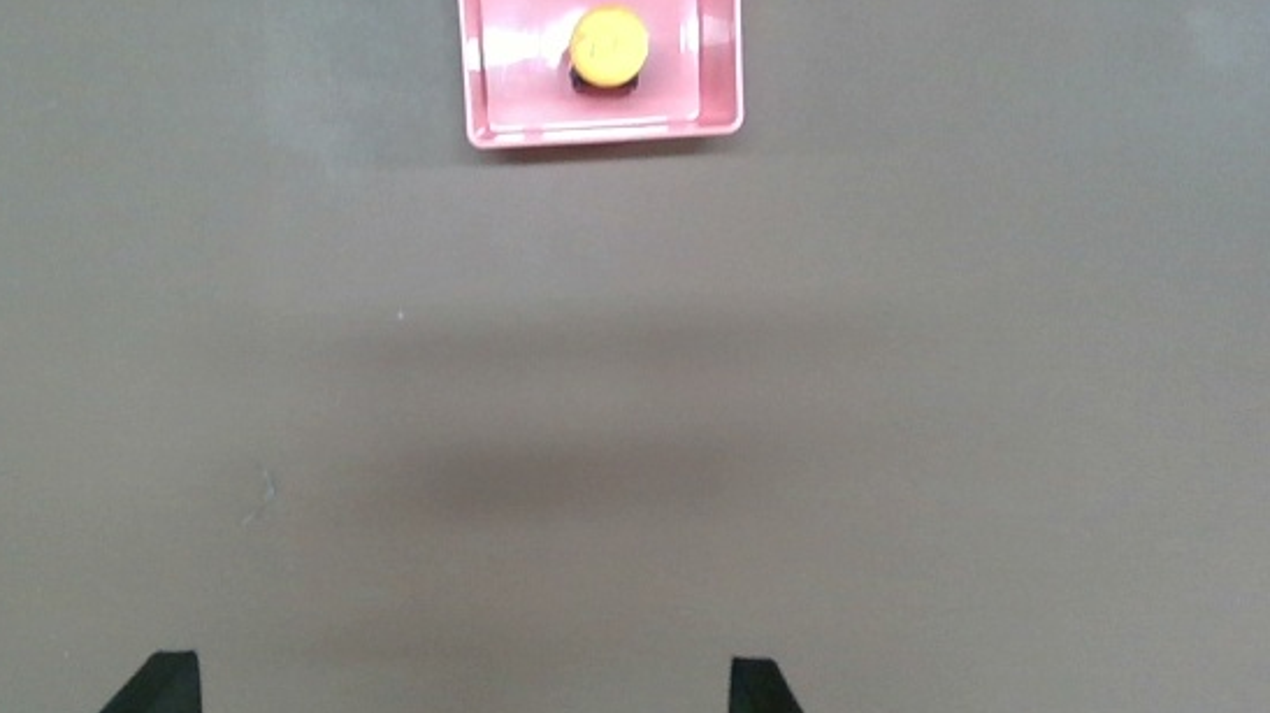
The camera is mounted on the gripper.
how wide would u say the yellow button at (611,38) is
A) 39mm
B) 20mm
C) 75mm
A

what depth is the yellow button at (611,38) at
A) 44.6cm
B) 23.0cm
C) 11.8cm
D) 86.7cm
A

